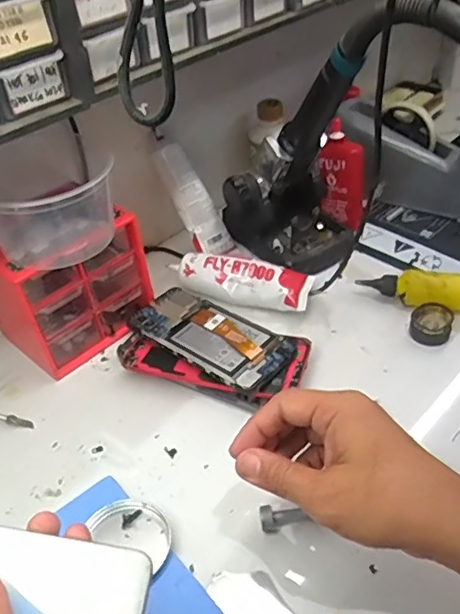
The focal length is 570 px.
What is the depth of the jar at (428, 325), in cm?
55.3
